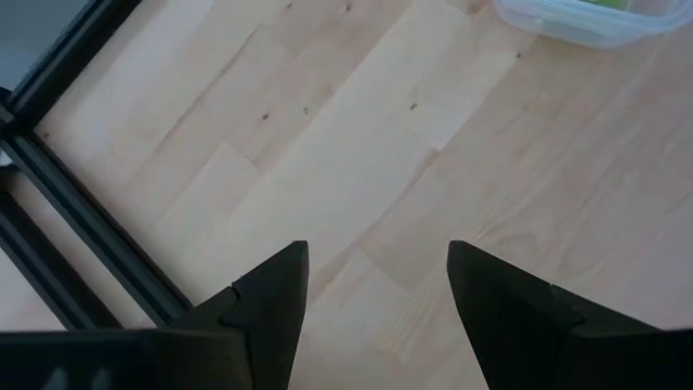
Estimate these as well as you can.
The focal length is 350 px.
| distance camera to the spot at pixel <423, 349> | 9.4 inches. |
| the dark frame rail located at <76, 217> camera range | 11.0 inches. |
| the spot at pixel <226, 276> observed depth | 10.6 inches. |
